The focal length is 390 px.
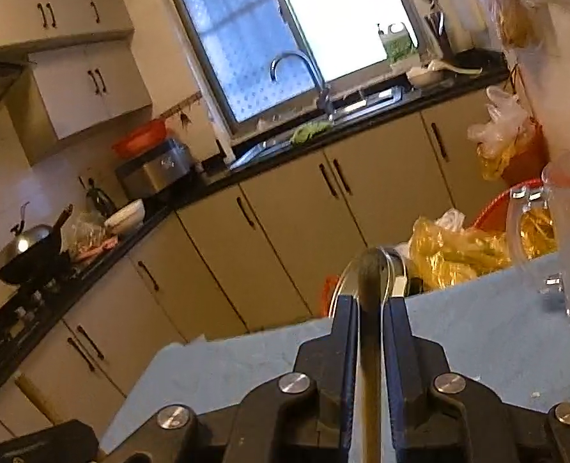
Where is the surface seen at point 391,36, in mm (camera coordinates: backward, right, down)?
(-1606, 463, -902)

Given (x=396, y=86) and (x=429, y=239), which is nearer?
(x=429, y=239)

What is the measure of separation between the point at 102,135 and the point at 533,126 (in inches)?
81.59

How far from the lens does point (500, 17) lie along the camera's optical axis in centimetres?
70.8

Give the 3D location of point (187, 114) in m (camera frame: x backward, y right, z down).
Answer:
(-2.052, -0.553, -0.621)

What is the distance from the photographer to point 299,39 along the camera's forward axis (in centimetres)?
181.1

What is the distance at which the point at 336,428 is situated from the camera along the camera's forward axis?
7.5cm

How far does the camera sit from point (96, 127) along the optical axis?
69.58 inches

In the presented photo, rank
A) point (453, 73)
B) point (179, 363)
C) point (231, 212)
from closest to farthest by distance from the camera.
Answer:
point (179, 363), point (453, 73), point (231, 212)

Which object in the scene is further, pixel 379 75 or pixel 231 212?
pixel 379 75

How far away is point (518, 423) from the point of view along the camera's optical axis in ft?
0.213

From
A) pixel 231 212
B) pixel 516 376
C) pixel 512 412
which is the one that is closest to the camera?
pixel 512 412

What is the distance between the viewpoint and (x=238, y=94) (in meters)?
2.076

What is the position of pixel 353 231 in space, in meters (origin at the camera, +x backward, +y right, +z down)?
(-1.484, 0.259, 0.002)

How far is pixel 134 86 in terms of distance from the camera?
195.8cm

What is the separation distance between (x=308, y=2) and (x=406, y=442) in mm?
2037

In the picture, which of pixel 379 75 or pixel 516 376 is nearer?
pixel 516 376

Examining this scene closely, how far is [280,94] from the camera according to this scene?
6.588 ft

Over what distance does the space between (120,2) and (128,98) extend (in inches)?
22.78

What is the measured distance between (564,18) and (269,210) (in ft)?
4.014

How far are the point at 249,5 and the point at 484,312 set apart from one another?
200.0 cm

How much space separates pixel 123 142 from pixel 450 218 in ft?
5.571

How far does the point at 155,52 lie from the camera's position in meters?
1.953
